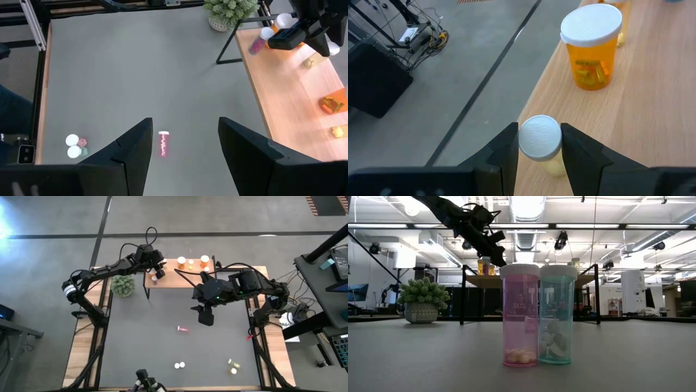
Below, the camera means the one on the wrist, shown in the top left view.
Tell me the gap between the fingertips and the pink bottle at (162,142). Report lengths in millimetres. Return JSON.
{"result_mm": 363}
